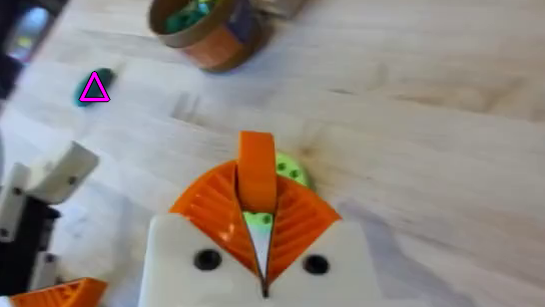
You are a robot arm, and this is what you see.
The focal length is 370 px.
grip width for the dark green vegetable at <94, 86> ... 4.3 centimetres
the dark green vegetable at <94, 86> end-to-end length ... 8.9 centimetres
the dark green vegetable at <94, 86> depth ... 66.5 centimetres
